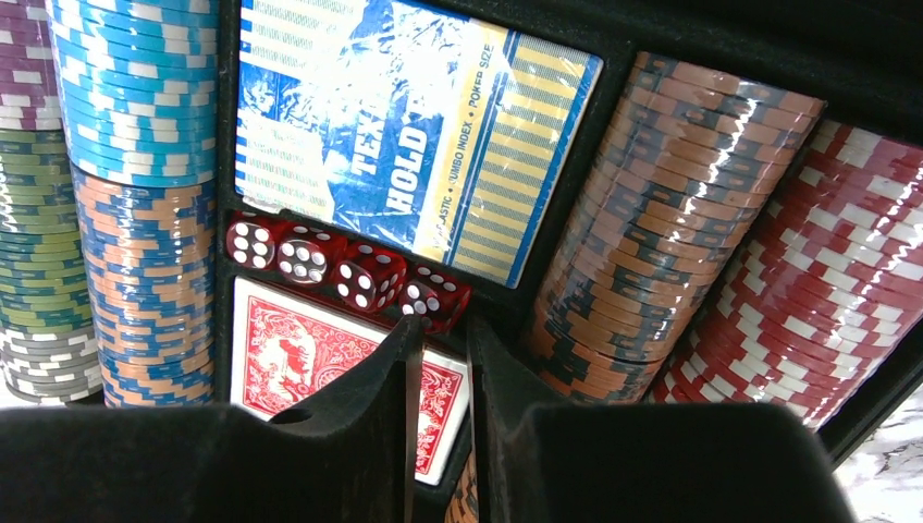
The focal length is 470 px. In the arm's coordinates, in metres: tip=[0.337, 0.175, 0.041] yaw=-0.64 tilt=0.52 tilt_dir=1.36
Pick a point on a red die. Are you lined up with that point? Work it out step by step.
Red die: pixel (370, 272)
Where the gripper would land: (447, 324)
Offset right in the picture ~ -0.023 m
Offset up in the picture ~ 0.016 m
Picture right, in the arm's axes = (cos(yaw), sin(yaw)) = (cos(-0.64), sin(-0.64)) = (0.802, -0.597)
Picture up, in the arm's axes = (-sin(yaw), cos(yaw)) = (0.597, 0.802)
Move = offset right * picture right + offset up * picture up = -0.023 * (0.802, -0.597) + 0.016 * (0.597, 0.802) = (-0.009, 0.027) m
New position = tip + move = (0.337, 0.175) + (-0.009, 0.027) = (0.328, 0.202) m
Length of the move = sqrt((-0.009)**2 + 0.027**2) = 0.028 m
Lined up (within 0.02 m)? 0.028 >= 0.02, so no
